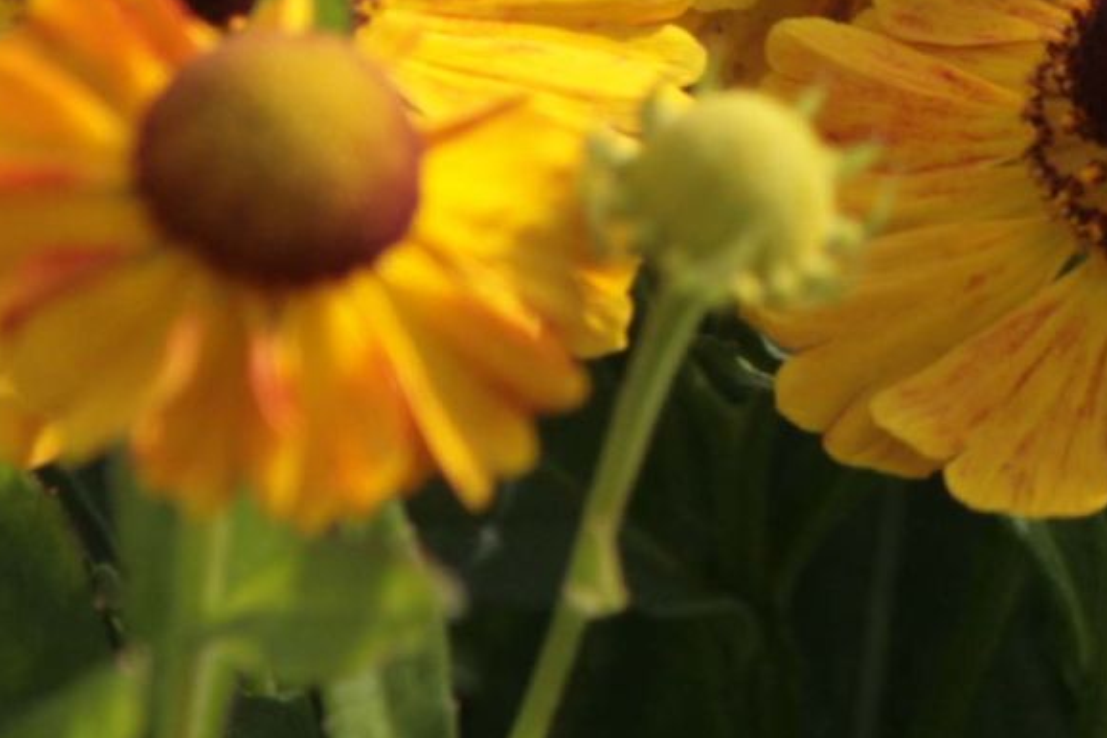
<question>open gripper how much for the yellow-green bud at column 730, row 198, in centimetres? Tell me briefly.</question>
<answer>Just about 1.2 centimetres.</answer>
<question>distance camera the yellow-green bud at column 730, row 198
Answer in centimetres. Tell me briefly.</question>
<answer>23.0 centimetres or so.</answer>
<question>Estimate the camera's range to the green leaf at column 282, row 591. Answer in centimetres. Tell me briefly.</question>
<answer>Roughly 23.5 centimetres from the viewpoint.</answer>
